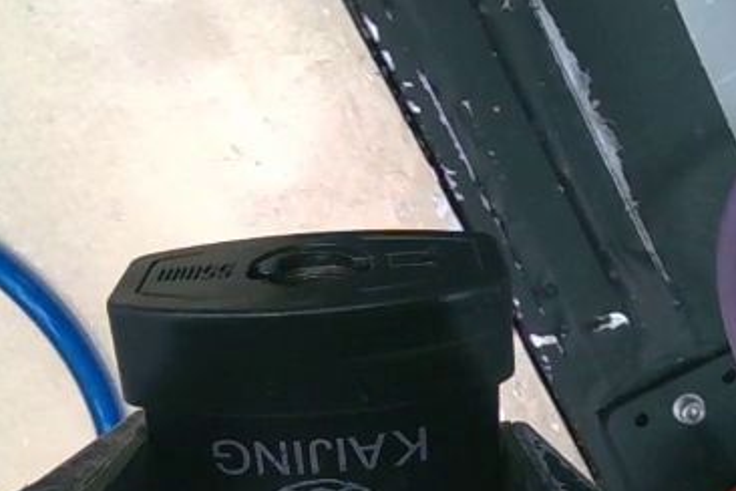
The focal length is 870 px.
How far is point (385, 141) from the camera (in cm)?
34.9
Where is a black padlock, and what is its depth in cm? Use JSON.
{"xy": [312, 347], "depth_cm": 11.5}
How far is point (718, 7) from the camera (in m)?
0.33
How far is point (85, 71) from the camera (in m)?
0.34
